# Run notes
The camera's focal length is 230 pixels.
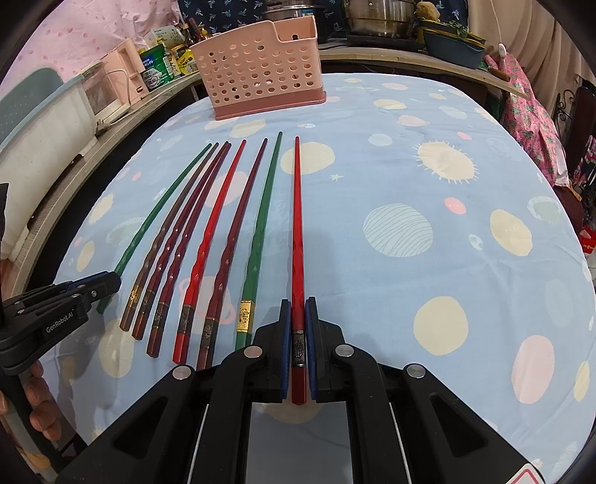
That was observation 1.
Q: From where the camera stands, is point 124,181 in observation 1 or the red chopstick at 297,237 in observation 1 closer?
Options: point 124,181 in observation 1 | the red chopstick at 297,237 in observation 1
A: the red chopstick at 297,237 in observation 1
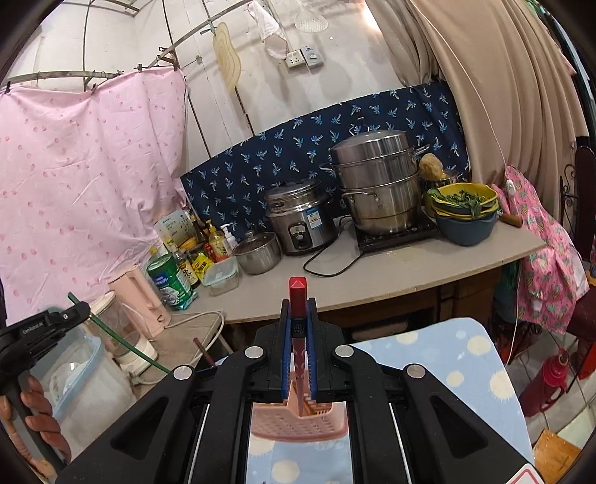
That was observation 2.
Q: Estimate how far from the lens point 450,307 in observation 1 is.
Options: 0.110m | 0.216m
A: 0.110m
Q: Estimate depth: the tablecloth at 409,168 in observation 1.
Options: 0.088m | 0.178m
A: 0.178m
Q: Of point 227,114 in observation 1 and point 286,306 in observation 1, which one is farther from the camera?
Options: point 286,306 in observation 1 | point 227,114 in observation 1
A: point 227,114 in observation 1
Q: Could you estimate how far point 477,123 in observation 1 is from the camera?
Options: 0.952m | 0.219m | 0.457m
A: 0.219m
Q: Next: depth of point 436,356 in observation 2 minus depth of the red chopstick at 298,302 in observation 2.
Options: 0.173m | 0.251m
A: 0.251m
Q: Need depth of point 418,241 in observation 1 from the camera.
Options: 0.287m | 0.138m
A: 0.138m
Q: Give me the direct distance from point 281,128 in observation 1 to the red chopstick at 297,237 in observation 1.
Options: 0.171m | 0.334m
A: 0.171m
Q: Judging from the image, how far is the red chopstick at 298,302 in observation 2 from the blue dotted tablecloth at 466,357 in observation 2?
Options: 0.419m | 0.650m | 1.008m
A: 0.419m
